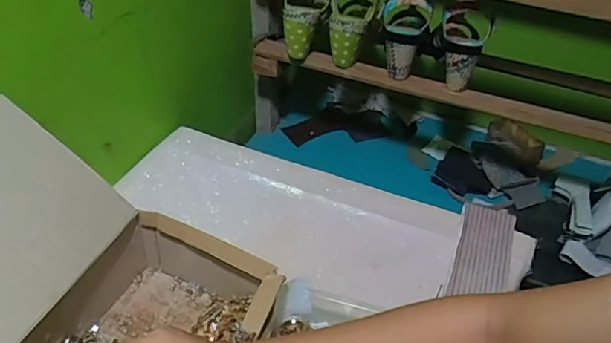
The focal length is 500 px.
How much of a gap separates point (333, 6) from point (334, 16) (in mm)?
89

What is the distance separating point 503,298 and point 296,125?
81.5cm

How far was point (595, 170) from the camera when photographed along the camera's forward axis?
1.05m

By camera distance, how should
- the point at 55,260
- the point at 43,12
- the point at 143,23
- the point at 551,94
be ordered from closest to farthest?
1. the point at 55,260
2. the point at 43,12
3. the point at 143,23
4. the point at 551,94

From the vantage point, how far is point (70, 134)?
0.70m

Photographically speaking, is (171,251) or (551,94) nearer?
(171,251)

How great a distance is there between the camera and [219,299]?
0.63m

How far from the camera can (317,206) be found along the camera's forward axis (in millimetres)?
771

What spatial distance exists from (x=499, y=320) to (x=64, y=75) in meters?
0.57

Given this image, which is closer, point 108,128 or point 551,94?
point 108,128

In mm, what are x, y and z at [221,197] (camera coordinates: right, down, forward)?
(-127, 40, 776)

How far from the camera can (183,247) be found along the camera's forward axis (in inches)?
24.30

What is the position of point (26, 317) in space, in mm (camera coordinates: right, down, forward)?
(-266, 140, 504)

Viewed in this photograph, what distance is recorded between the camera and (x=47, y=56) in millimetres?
622

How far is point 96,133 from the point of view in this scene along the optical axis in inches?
28.66

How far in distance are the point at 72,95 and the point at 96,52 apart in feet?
0.21

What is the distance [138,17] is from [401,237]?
0.51 metres

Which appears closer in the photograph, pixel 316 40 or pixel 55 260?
pixel 55 260

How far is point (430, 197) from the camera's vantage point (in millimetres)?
1039

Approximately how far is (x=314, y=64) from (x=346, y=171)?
11.46 inches

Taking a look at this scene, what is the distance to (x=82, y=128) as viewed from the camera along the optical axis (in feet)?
2.32

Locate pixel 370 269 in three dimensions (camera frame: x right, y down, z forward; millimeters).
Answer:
(92, 138, 698)

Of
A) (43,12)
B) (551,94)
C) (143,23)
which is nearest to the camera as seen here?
(43,12)
